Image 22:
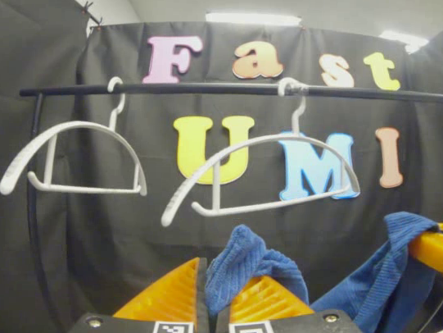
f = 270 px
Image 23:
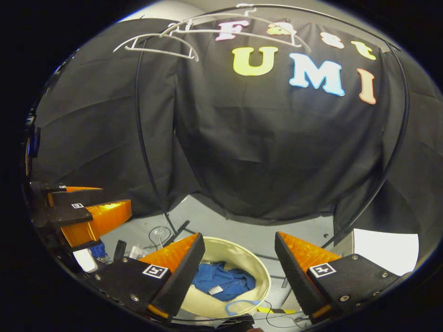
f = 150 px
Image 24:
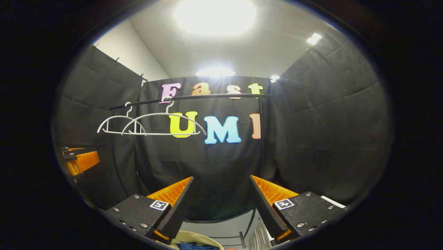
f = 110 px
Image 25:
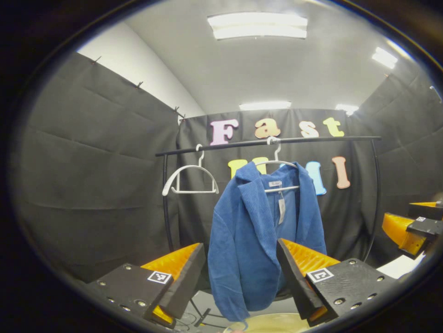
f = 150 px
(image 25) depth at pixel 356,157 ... 82.4 centimetres.
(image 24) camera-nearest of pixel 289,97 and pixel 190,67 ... Pixel 289,97.
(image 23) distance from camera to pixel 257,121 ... 84.7 centimetres.
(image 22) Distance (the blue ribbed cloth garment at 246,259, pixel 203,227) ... 80.9 centimetres.
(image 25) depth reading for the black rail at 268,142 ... 49.9 centimetres.
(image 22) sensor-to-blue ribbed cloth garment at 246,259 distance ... 12.6 centimetres.
